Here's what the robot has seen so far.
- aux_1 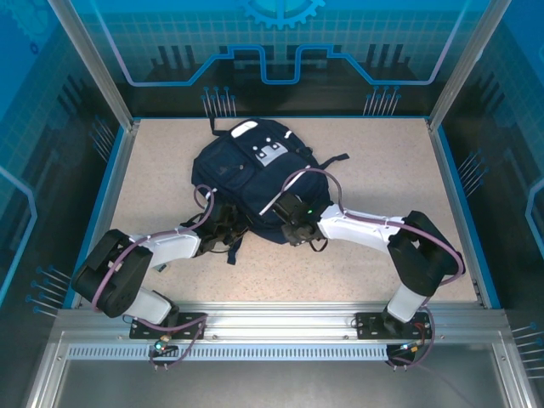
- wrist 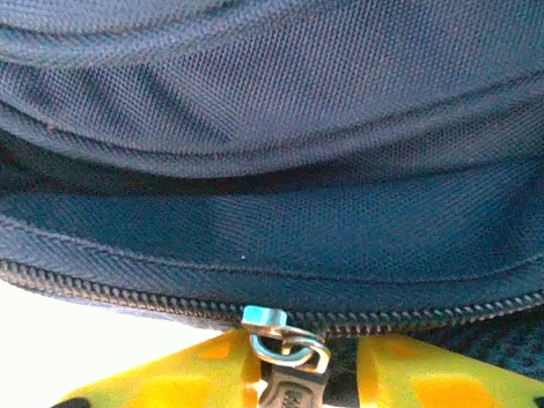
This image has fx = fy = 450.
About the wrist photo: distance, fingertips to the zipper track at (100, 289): 43 millimetres
